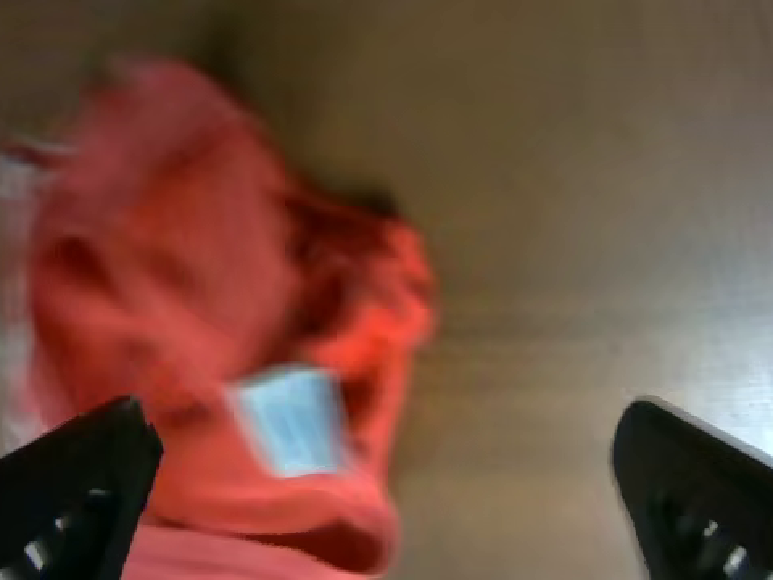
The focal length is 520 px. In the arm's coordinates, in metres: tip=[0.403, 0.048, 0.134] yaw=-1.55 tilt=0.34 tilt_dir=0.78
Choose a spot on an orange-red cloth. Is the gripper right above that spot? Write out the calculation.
Orange-red cloth: at (211, 276)
Where the gripper would land: (464, 307)
Offset right in the image ~ -0.107 m
Offset up in the image ~ 0.014 m
Image right, in the arm's axes = (cos(yaw), sin(yaw)) = (cos(-1.55), sin(-1.55)) = (0.021, -1.000)
Image up, in the arm's axes = (-sin(yaw), cos(yaw)) = (1.000, 0.021)
Move = offset right * image right + offset up * image up = -0.107 * (0.021, -1.000) + 0.014 * (1.000, 0.021) = (0.012, 0.107) m
Goal = tip + move = (0.403, 0.048) + (0.012, 0.107) = (0.415, 0.155) m
Distance to move = sqrt(0.012**2 + 0.107**2) = 0.108 m
Lined up (within 0.02 m)? 0.108 >= 0.02, so no
